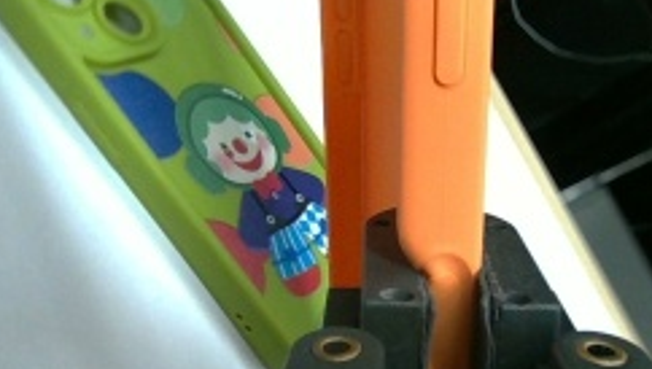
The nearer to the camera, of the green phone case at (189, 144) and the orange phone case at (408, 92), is the orange phone case.
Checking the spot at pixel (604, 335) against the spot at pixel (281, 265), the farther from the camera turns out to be the spot at pixel (281, 265).
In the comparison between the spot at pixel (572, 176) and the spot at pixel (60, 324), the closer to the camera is the spot at pixel (60, 324).
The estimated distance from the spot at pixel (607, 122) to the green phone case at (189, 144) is 1.404 m.
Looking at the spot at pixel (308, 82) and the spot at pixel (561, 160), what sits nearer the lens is the spot at pixel (308, 82).
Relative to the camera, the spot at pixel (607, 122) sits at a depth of 1.377 m.
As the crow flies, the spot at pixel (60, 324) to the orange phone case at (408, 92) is 0.112 m.
